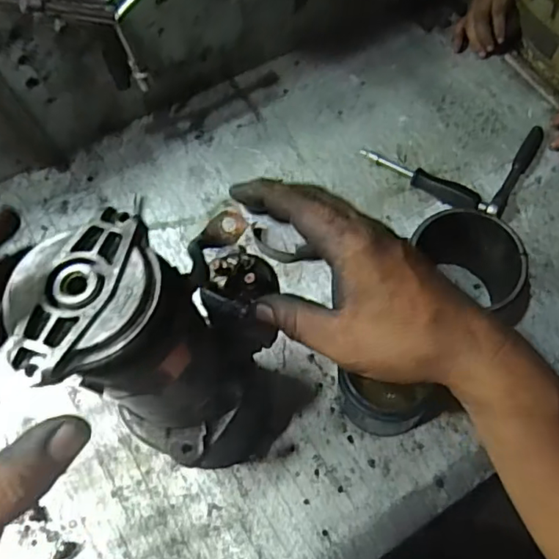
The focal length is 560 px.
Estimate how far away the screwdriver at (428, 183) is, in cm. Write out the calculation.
Edge pixels: (361, 154), (481, 202)
True span across the view ≈ 15.2 cm
Span in pixels = √((481 - 361)² + (202 - 154)²) = 129 px
Depth = focal length × true span / span in pixels = 560 × 15.2 / 129 = 66.0 cm
